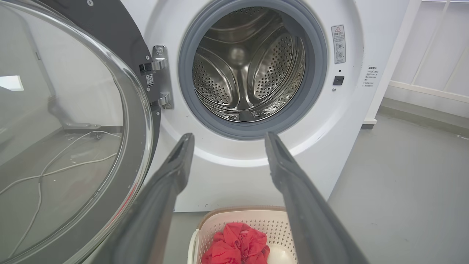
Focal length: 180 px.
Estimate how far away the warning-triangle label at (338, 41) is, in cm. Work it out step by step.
Real size ≈ 8.1 cm
Endpoints: (337, 25), (341, 62)
Size in the image = √((341 − 337)² + (62 − 25)²) = 37 px
Distance from the camera = focal length × real size / size in the image = 180 × 8.1 / 37 = 39.4 cm
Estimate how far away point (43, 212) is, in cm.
23.0
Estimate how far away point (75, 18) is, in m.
0.212
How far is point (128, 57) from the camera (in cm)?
29.1
